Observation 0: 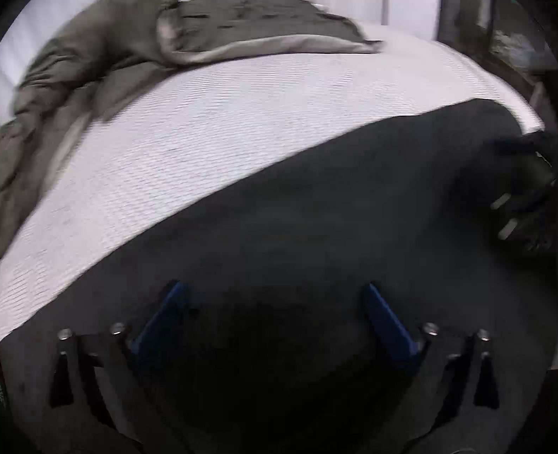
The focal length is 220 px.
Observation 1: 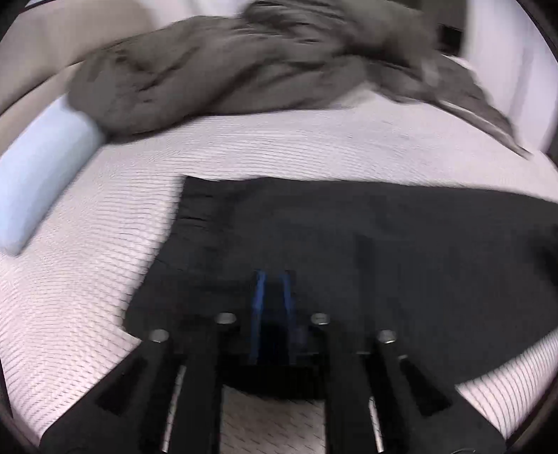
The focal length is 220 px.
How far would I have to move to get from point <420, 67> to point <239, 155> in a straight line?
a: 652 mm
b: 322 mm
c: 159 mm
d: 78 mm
a
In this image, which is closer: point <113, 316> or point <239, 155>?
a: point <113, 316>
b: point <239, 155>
a
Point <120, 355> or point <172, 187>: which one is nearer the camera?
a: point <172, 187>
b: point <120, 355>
b
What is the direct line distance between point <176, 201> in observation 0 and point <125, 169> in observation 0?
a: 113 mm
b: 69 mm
a
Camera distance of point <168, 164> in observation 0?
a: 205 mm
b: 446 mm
a
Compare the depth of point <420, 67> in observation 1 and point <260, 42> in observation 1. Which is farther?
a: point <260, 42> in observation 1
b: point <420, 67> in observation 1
b
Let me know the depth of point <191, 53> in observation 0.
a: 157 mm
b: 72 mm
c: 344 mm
c
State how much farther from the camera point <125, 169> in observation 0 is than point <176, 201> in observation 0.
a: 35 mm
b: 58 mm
a
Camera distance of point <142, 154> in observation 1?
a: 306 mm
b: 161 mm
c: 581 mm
a
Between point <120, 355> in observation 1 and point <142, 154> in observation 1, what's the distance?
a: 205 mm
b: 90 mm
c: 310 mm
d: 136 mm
c
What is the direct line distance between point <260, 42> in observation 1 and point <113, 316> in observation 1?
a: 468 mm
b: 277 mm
a
